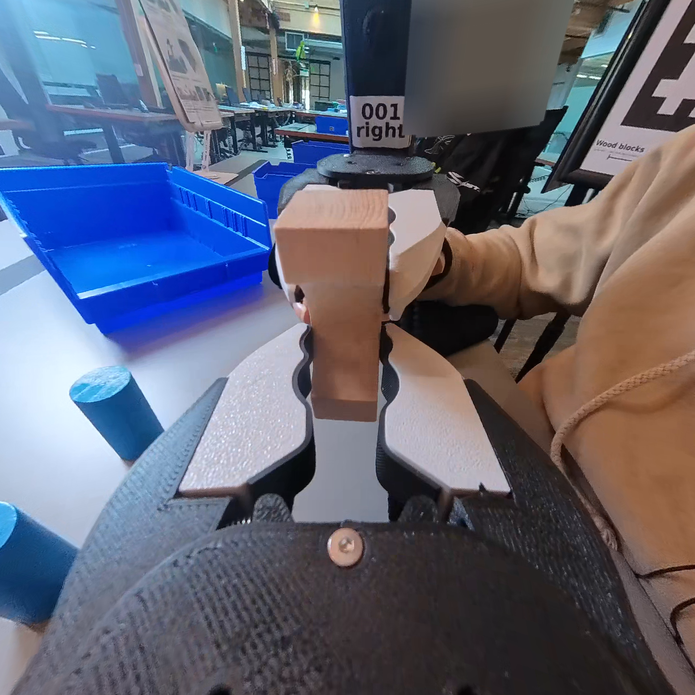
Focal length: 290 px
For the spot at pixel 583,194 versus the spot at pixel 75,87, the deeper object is the spot at pixel 75,87.
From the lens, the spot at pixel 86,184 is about 42.0 centimetres away.
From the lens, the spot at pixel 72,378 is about 24.9 centimetres away.
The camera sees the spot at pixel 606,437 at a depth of 18.4 centimetres.
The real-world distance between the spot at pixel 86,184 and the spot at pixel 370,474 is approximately 55.3 centimetres.
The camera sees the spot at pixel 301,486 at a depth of 7.6 centimetres.
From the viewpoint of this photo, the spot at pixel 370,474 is 20.5 centimetres away.
